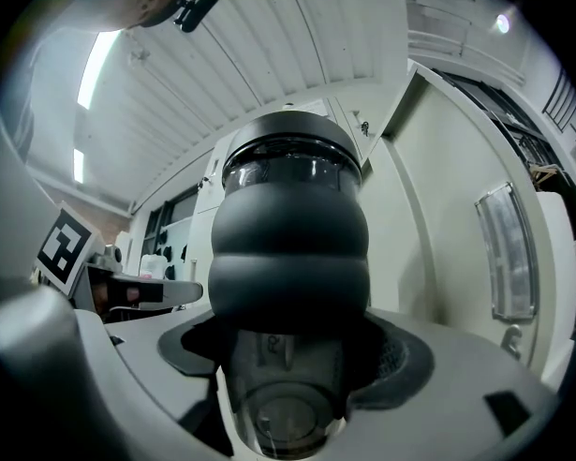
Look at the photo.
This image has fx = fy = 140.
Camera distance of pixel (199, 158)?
roughly 171 cm
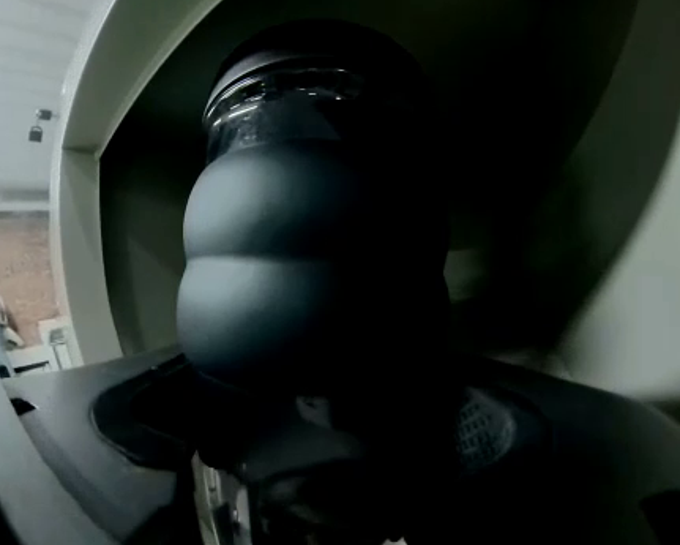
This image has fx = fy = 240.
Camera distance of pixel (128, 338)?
roughly 12 cm
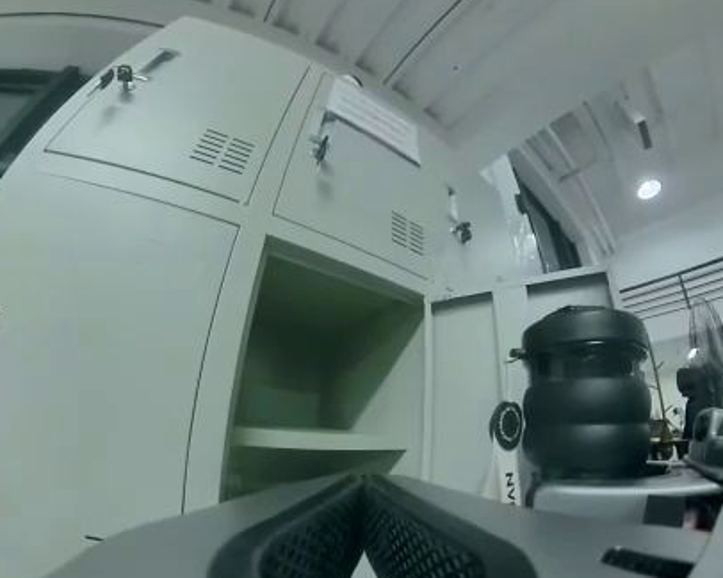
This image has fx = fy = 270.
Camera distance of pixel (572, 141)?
roughly 399 cm
